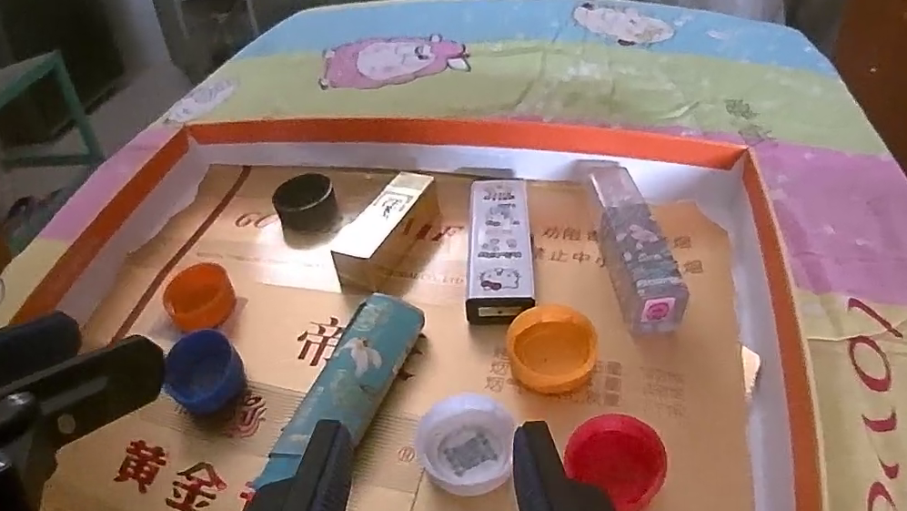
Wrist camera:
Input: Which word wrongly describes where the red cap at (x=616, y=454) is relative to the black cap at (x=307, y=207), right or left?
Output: left
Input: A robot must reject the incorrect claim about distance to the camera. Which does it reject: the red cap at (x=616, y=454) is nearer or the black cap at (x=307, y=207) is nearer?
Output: the black cap is nearer
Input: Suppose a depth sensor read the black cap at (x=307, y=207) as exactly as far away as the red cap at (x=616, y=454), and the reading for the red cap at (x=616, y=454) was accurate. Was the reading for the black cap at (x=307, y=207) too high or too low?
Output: too low
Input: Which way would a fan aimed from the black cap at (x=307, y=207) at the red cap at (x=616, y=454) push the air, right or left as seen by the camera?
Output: right
